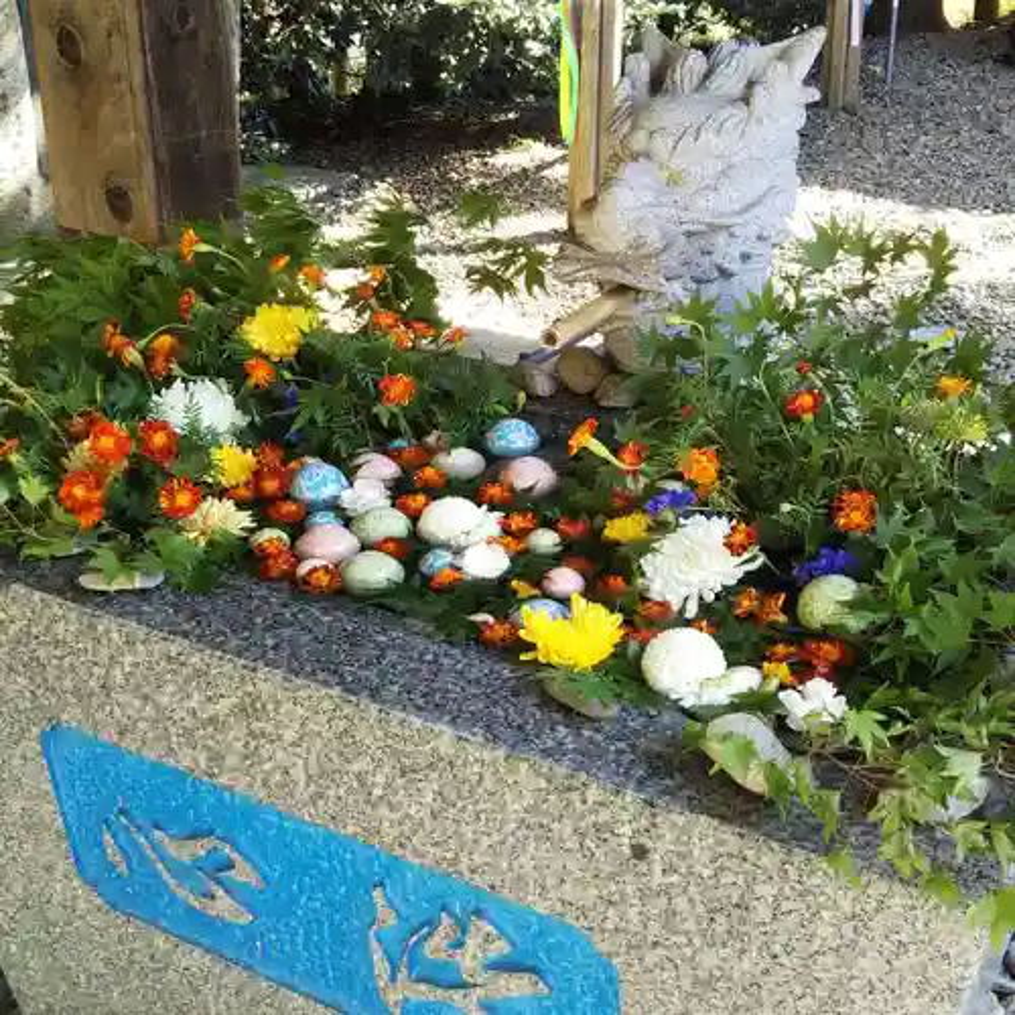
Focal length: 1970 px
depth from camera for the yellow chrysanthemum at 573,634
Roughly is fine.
1.5 metres.
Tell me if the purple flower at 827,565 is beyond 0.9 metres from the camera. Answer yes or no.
Yes.
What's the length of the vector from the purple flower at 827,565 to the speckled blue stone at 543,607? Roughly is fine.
0.2 metres.
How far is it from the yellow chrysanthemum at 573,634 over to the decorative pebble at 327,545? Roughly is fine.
0.3 metres.
